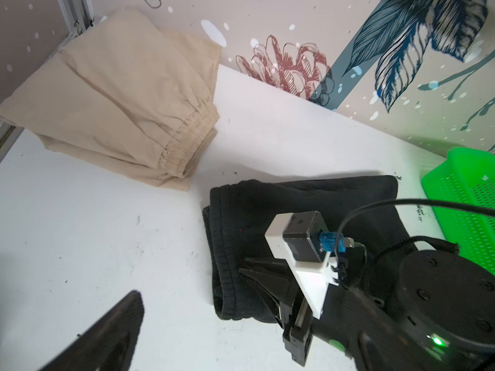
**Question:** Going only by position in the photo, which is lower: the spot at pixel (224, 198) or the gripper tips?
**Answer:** the gripper tips

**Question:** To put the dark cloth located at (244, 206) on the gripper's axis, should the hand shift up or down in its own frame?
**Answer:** down

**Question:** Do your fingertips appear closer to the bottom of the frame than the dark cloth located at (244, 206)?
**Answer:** yes

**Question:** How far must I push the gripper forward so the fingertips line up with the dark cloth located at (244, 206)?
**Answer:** 21 centimeters

